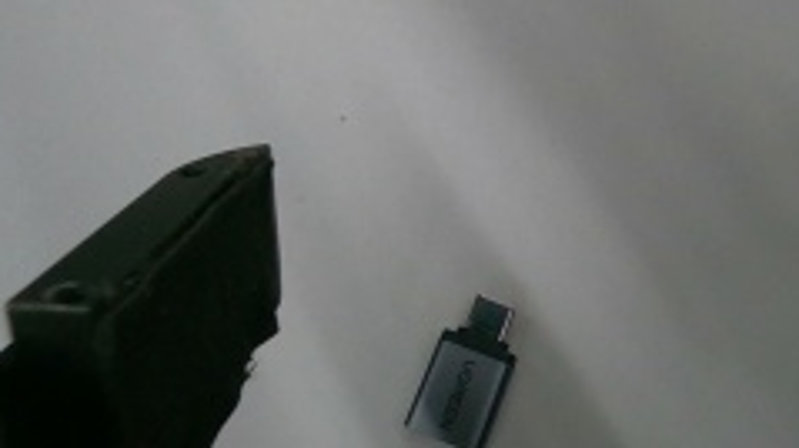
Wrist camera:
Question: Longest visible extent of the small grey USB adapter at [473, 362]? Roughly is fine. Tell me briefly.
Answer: Measured along its longest side, the small grey USB adapter at [473, 362] is about 25 mm.

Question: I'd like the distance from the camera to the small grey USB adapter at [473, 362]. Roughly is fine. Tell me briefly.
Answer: The small grey USB adapter at [473, 362] is at a depth of 130 mm.

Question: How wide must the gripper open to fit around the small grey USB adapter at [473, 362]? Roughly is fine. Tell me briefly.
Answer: The width across the small grey USB adapter at [473, 362] works out to 14 mm.

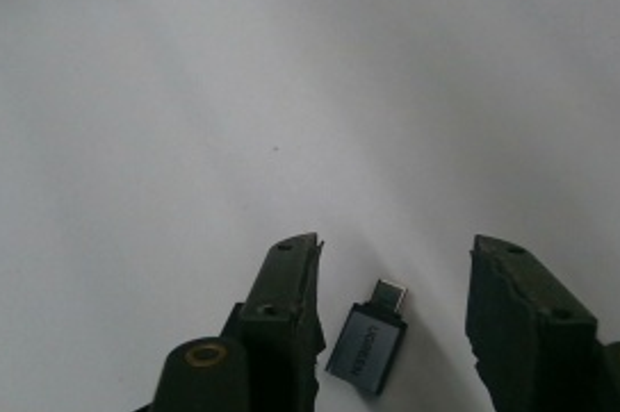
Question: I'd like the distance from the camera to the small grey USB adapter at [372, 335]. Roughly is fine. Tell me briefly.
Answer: The small grey USB adapter at [372, 335] is at a depth of 119 mm.

